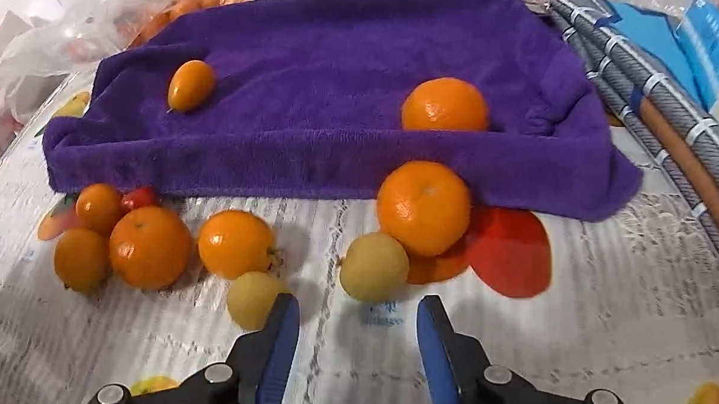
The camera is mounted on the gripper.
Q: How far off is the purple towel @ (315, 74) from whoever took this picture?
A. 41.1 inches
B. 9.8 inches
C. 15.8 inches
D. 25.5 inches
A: B
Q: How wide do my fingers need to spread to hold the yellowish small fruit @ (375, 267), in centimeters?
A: 2.5 centimeters
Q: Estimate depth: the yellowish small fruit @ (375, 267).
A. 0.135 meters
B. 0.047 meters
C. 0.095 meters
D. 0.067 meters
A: A
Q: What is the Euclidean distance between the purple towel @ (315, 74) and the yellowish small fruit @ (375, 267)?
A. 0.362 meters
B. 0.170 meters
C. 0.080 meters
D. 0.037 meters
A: B
